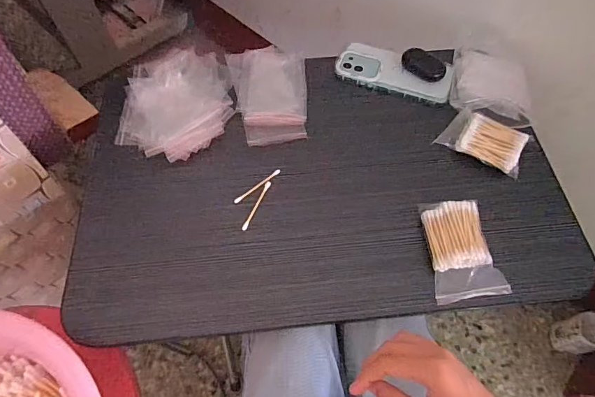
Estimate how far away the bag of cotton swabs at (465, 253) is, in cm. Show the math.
Edge pixels: (456, 200), (473, 298)
Physical size across the line of sight: about 11.0 cm
Size in the image = sqrt((473 - 456)^2 + (298 - 200)^2) = 99 px
Focal length: about 390 px
Distance from the camera = focal length * physical size / size in the image = 390 * 11.0 / 99 = 43.3 cm
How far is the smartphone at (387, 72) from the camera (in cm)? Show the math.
Edge pixels: (337, 58), (450, 86)
Physical size across the line of sight: about 16.9 cm
Size in the image = sqrt((450 - 337)^2 + (86 - 58)^2) = 116 px
Distance from the camera = focal length * physical size / size in the image = 390 * 16.9 / 116 = 56.8 cm
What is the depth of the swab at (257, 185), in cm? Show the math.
Edge pixels: (233, 203), (280, 170)
Physical size across the line of sight: about 7.1 cm
Size in the image = sqrt((280 - 233)^2 + (203 - 170)^2) = 57 px
Distance from the camera = focal length * physical size / size in the image = 390 * 7.1 / 57 = 48.6 cm
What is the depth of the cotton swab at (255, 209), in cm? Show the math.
Edge pixels: (270, 181), (242, 231)
Physical size across the line of sight: about 6.8 cm
Size in the image = sqrt((270 - 242)^2 + (231 - 181)^2) = 57 px
Distance from the camera = focal length * physical size / size in the image = 390 * 6.8 / 57 = 46.5 cm
